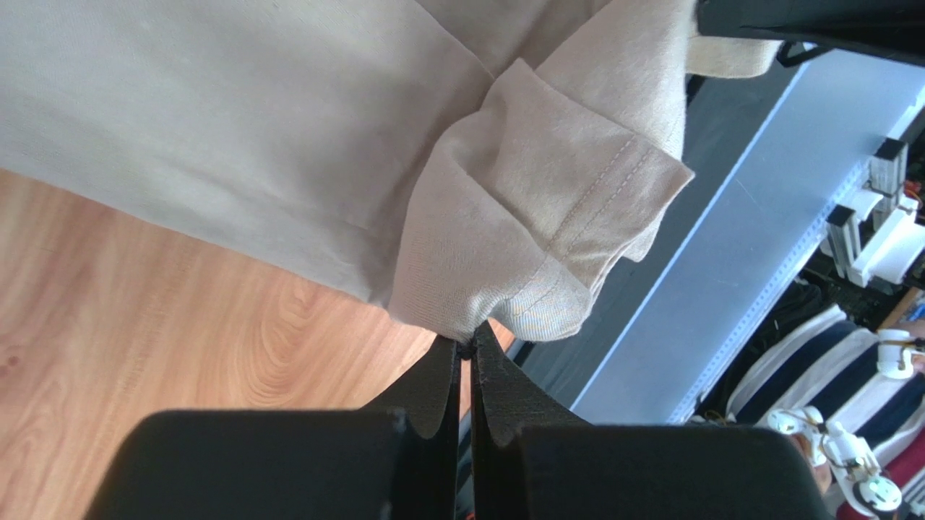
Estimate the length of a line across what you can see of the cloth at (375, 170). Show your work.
True span ~ 20.1 cm
Edges: (11, 170), (687, 170)
Apparent span = 687 - 11 = 676 px
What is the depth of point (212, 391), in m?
0.218
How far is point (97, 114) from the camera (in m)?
0.143
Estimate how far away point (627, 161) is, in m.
0.138
